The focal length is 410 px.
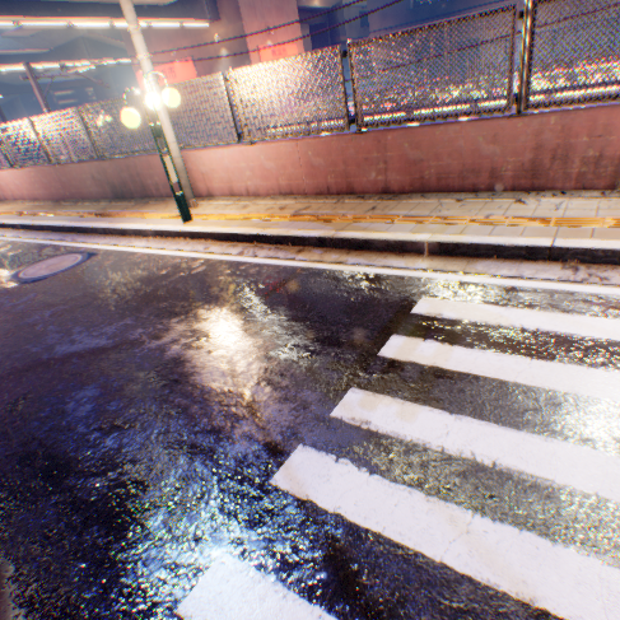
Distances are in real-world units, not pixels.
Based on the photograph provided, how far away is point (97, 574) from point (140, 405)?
146 centimetres

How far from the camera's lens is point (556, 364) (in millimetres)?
2923

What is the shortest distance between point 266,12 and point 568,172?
30649 millimetres

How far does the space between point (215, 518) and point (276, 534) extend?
40cm

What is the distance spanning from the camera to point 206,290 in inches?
214

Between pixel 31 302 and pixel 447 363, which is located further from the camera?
pixel 31 302

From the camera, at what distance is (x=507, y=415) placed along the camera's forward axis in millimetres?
2584

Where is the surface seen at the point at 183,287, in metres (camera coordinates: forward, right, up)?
(5.69, -1.70, 0.29)

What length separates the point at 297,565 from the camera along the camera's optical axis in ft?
6.51

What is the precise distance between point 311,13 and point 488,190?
123 feet

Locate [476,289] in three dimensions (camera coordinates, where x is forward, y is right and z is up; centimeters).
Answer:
(415, 173, 20)

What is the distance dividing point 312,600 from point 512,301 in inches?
123

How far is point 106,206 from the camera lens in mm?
11216

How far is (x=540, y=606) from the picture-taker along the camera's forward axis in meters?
1.62

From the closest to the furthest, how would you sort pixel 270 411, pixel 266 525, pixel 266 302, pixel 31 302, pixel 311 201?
pixel 266 525 < pixel 270 411 < pixel 266 302 < pixel 31 302 < pixel 311 201

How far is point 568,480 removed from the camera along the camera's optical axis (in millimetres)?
2096

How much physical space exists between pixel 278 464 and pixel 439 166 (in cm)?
550

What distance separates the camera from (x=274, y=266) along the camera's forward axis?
227 inches

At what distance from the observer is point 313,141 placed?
24.5ft

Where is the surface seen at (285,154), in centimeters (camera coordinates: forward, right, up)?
(794, -43, 291)

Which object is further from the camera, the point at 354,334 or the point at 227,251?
the point at 227,251

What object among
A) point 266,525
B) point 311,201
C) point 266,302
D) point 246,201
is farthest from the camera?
point 246,201
